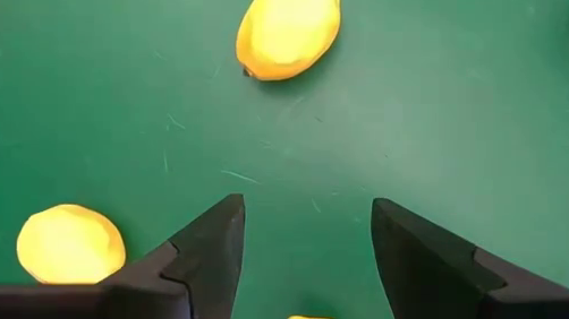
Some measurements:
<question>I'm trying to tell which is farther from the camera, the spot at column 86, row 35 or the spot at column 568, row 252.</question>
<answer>The spot at column 86, row 35.</answer>
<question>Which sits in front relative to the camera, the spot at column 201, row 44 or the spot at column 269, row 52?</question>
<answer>The spot at column 269, row 52.</answer>
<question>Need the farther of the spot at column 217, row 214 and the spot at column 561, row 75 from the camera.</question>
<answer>The spot at column 561, row 75.</answer>
